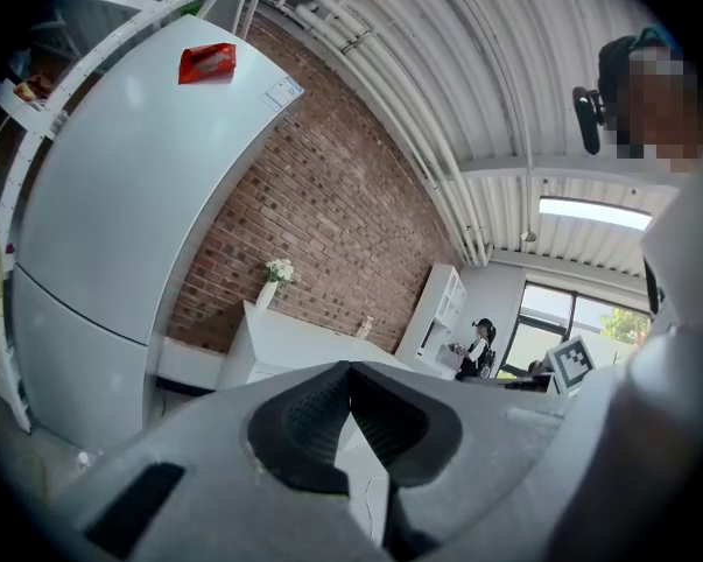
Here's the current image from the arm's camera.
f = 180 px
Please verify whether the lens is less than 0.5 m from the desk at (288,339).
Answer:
No
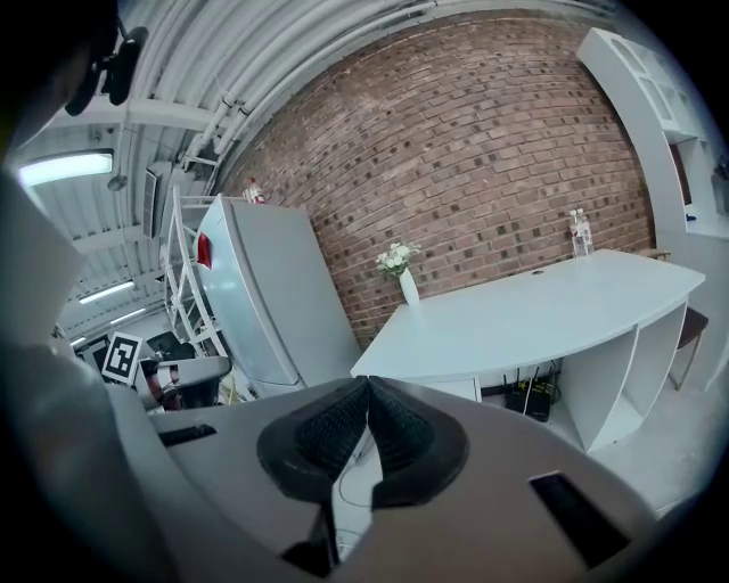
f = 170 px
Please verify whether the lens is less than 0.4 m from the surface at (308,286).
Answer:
No
